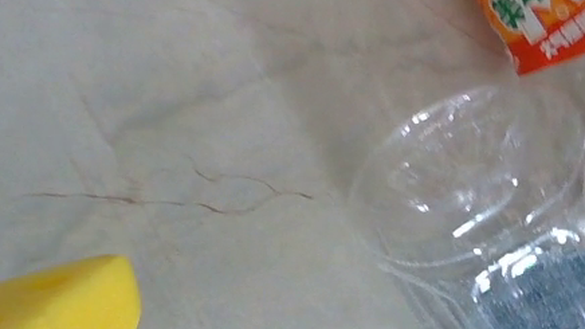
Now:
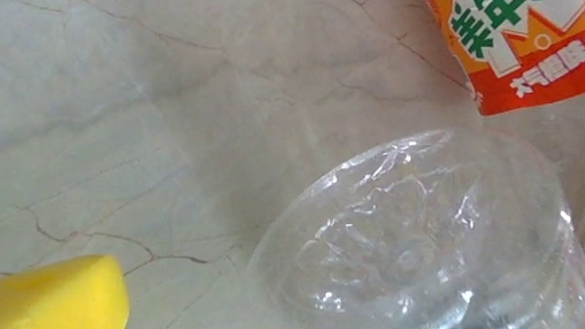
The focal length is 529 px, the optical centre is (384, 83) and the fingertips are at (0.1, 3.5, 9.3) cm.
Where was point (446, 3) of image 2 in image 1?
out of view
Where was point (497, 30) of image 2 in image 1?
[527, 6]
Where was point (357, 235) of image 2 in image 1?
[429, 164]
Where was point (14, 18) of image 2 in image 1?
[173, 20]
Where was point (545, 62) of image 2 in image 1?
[566, 29]
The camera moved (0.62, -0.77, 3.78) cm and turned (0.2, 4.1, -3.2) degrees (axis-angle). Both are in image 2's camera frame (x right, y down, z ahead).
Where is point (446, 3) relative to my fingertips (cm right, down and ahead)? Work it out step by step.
Match in image 1: out of view, so can't triangulate
Depth by eye: about 12.4 cm
Right of the camera = (x - centre x) * depth / focal length = (446 - 384) * 12.4 / 529 = 1.5 cm
Down from the camera = (y - centre y) * depth / focal length = (3 - 83) * 12.4 / 529 = -1.9 cm
From the fingertips = (right, down, depth) - fingertips = (1.5, -1.9, 12.4) - (0.1, 3.5, 9.3) = (1.4, -5.4, 3.1) cm
Between the fingers? no
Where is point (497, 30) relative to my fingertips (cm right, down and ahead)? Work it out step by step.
Match in image 1: (527, 6)
Lens distortion: small
With the camera's turn undone = (527, 6) rotated by (-0.2, -4.1, 3.2) degrees = (491, 16)
Disparity in y = 16 - 30 = -14 px
Pixels from centre = 16 - 83 = -67 px
Depth = (focal length * move down - pixels from centre * move ahead) / disparity = (529 * (-0.77) - (-67) * 3.78) / (-14) = (-407.33 - (-253.26)) / (-14) = -154.07 / (-14) = 11.0 cm
Right of the camera = (x - centre x) * depth / focal length = (497 - 384) * 11.0 / 529 = 2.3 cm
Down from the camera = (y - centre y) * depth / focal length = (30 - 83) * 11.0 / 529 = -1.1 cm
From the fingertips = (right, down, depth) - fingertips = (2.3, -1.1, 11.0) - (0.1, 3.5, 9.3) = (2.2, -4.6, 1.7) cm
Between the fingers? no
